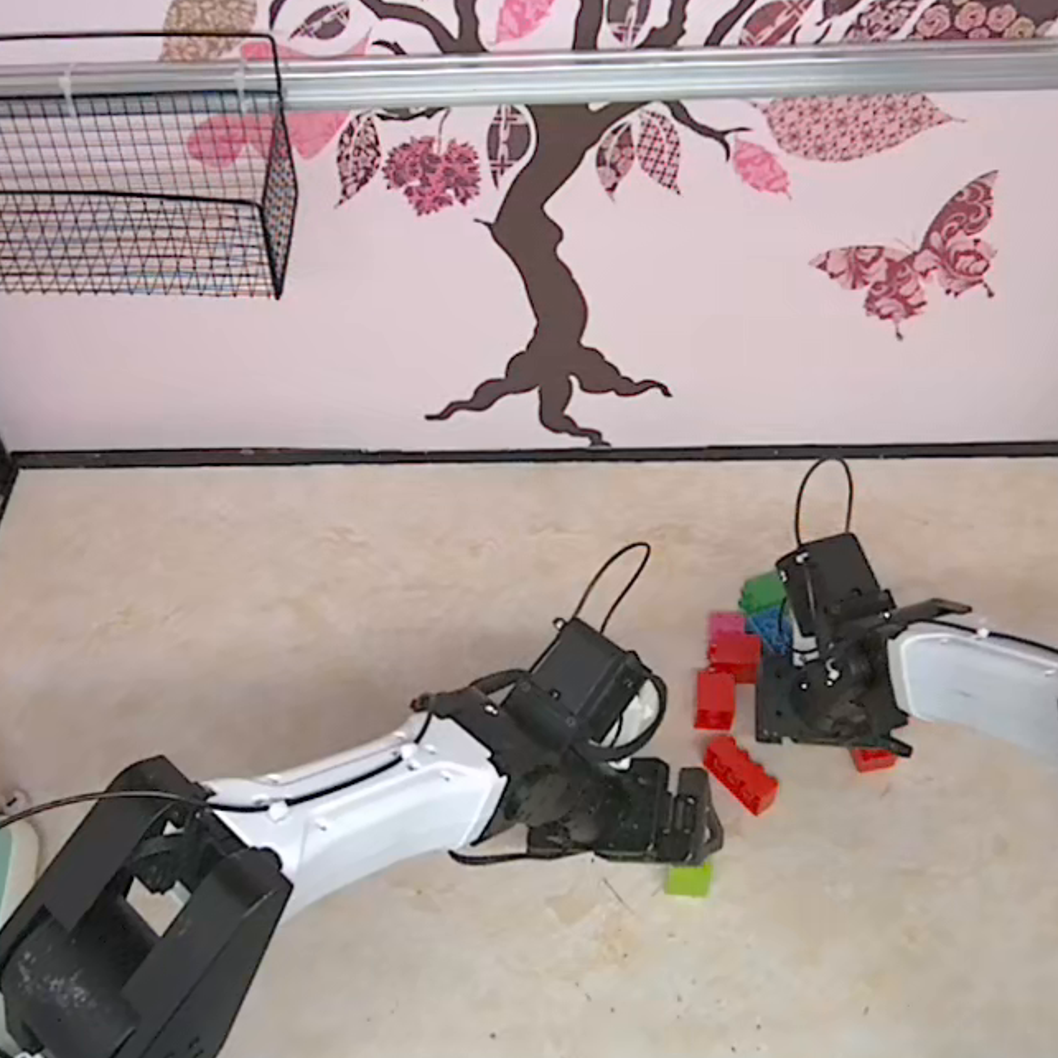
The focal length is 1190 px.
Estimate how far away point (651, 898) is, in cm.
93.2
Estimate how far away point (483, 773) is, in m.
0.634
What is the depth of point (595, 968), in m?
0.899
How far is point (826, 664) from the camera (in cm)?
77.7
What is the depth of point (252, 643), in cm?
108.8
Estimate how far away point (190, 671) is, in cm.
107.3
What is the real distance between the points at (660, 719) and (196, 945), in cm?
36.4
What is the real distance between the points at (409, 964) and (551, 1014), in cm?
11.3
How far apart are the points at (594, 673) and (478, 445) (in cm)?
57.6
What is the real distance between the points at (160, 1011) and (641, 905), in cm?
52.2
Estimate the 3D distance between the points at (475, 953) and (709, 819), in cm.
21.1
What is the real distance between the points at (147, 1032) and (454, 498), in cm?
79.4
